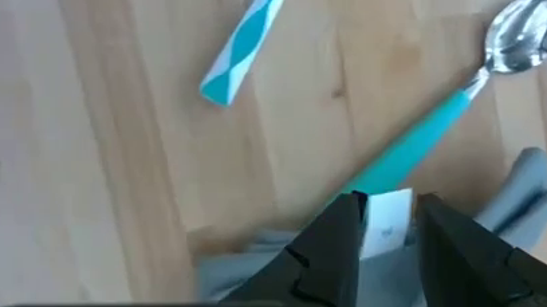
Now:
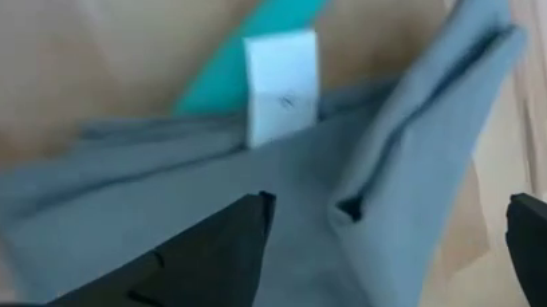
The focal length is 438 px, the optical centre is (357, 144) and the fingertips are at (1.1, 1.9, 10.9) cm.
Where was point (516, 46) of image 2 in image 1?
out of view
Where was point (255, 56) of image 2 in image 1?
[373, 205]
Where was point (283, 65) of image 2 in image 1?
[389, 210]
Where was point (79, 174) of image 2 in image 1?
[252, 265]
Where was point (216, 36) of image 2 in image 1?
[343, 178]
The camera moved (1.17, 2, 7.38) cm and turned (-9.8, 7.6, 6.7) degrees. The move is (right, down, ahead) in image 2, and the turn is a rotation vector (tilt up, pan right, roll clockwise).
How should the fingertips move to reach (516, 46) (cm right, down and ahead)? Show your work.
Match in image 1: out of view, so can't triangulate
Depth ≈ 16.7 cm
Right of the camera = (x - centre x) * depth / focal length = (516 - 357) * 16.7 / 438 = 6.1 cm
Down from the camera = (y - centre y) * depth / focal length = (46 - 144) * 16.7 / 438 = -3.7 cm
From the fingertips = (right, down, depth) - fingertips = (6.1, -3.7, 16.7) - (1.1, 1.9, 10.9) = (5.0, -5.6, 5.8) cm
Between the fingers? no
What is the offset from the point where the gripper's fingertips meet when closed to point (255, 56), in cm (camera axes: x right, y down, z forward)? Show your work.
Match in image 1: (373, 205)
Lens distortion: small
Corrected for the turn = (373, 205) rotated by (9.8, -7.6, -6.7) degrees = (317, 131)
Parallax in y = 131 - 56 = 75 px
Pixels from centre = 131 - 144 = -13 px
Depth = (focal length * move down - pixels from centre * move ahead) / parallax = (438 * 2 - (-13) * 7.38) / 75 = (876 - (-95.94)) / 75 = 971.94 / 75 = 13.0 cm
Right of the camera = (x - centre x) * depth / focal length = (255 - 357) * 13.0 / 438 = -3.0 cm
Down from the camera = (y - centre y) * depth / focal length = (56 - 144) * 13.0 / 438 = -2.6 cm
From the fingertips = (right, down, depth) - fingertips = (-3.0, -2.6, 13.0) - (1.1, 1.9, 10.9) = (-4.1, -4.5, 2.1) cm
Between the fingers? no
